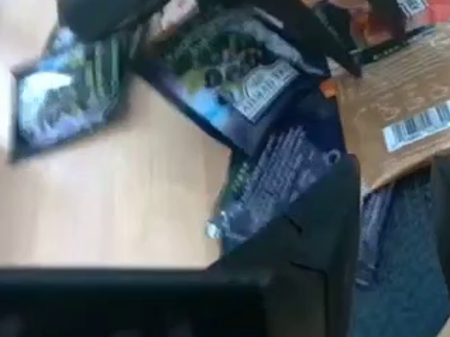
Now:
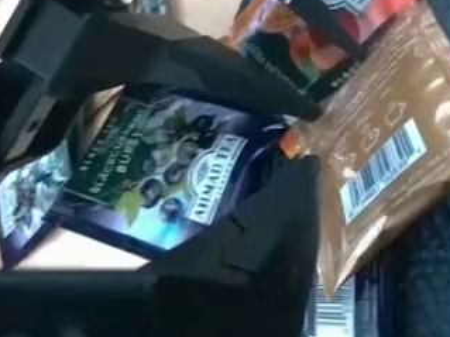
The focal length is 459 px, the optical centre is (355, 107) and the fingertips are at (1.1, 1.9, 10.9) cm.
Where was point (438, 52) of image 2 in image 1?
out of view
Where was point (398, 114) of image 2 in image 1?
[441, 93]
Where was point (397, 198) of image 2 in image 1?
[435, 144]
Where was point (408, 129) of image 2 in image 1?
[449, 104]
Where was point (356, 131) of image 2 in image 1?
[399, 95]
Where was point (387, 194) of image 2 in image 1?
[428, 140]
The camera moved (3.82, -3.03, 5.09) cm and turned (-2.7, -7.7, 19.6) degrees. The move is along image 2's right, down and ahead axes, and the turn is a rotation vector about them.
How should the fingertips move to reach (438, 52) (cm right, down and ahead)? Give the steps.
In image 1: out of view, so can't triangulate
Depth: about 12.8 cm
Right of the camera = (x - centre x) * depth / focal length = (438 - 355) * 12.8 / 459 = 2.3 cm
Down from the camera = (y - centre y) * depth / focal length = (52 - 107) * 12.8 / 459 = -1.5 cm
Offset = (right, down, depth) - fingertips = (2.3, -1.5, 12.8) - (1.1, 1.9, 10.9) = (1.2, -3.4, 1.9) cm
If I closed now, would that point be between the fingertips? no
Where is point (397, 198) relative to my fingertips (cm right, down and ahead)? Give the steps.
In image 1: (435, 144)
Lens distortion: small
With the camera's turn undone = (435, 144) rotated by (2.7, 7.7, -19.6) degrees = (504, 83)
Disparity in y = 83 - 198 = -115 px
Pixels from centre = 83 - 107 = -24 px
Depth = (focal length * move down - pixels from centre * move ahead) / disparity = (459 * (-3.03) - (-24) * 5.09) / (-115) = (-1390.77 - (-122.16)) / (-115) = -1268.61 / (-115) = 11.0 cm
Right of the camera = (x - centre x) * depth / focal length = (397 - 355) * 11.0 / 459 = 1.0 cm
Down from the camera = (y - centre y) * depth / focal length = (198 - 107) * 11.0 / 459 = 2.2 cm
Offset = (right, down, depth) - fingertips = (1.0, 2.2, 11.0) - (1.1, 1.9, 10.9) = (-0.1, 0.3, 0.1) cm
If I closed now, would that point be between the fingertips? yes
